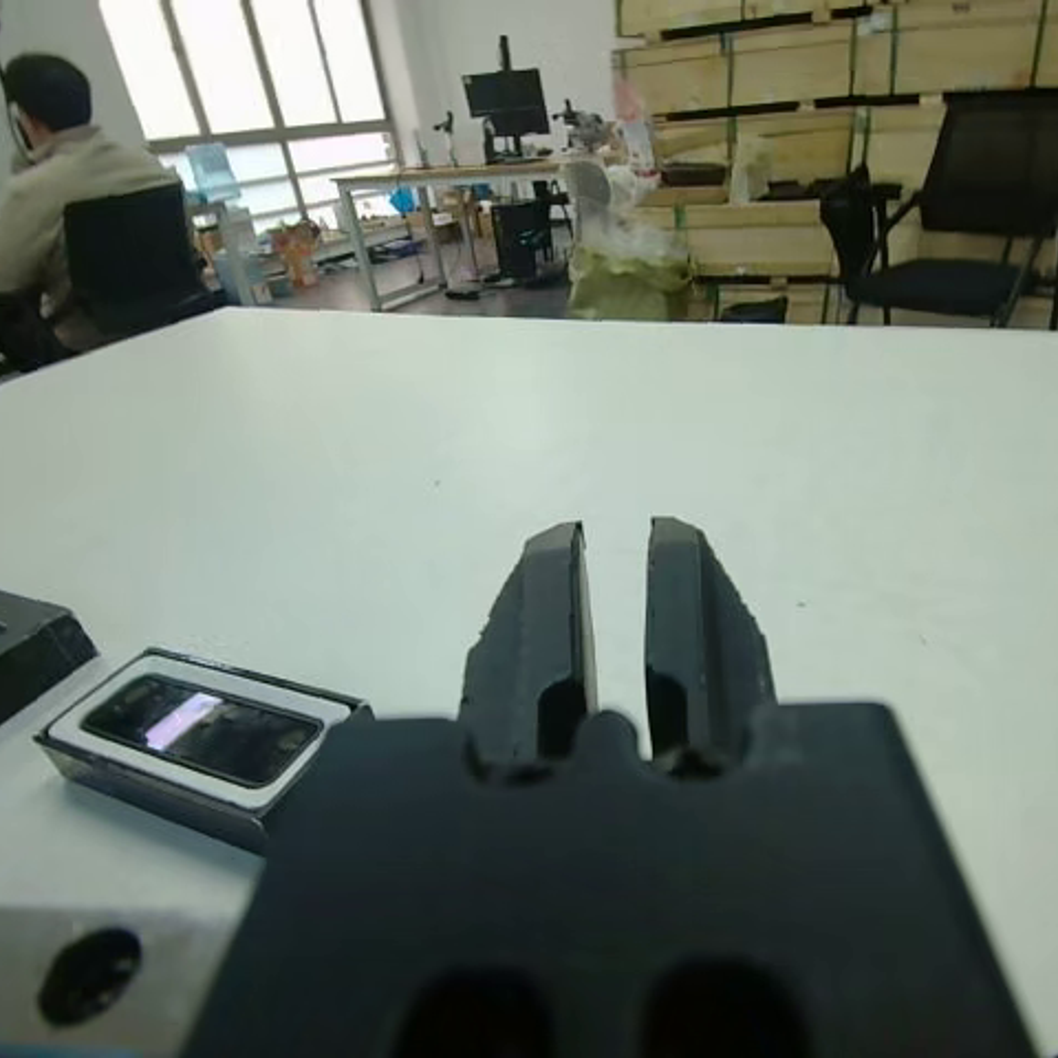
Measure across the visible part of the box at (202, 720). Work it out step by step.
Actual size ≈ 5.3 cm
Edges: (164, 815), (224, 666)
Size in the image = sqrt((224 - 164)^2 + (815 - 666)^2) = 161 px
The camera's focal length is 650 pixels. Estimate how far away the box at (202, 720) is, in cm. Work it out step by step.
Depth = focal length * actual size / size in the image = 650 * 5.3 / 161 = 21.4 cm
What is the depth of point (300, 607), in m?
0.30
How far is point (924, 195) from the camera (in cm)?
214.8
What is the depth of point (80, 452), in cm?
50.0
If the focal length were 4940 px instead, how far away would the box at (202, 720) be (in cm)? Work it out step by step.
Depth = focal length * actual size / size in the image = 4940 * 5.3 / 161 = 162.6 cm
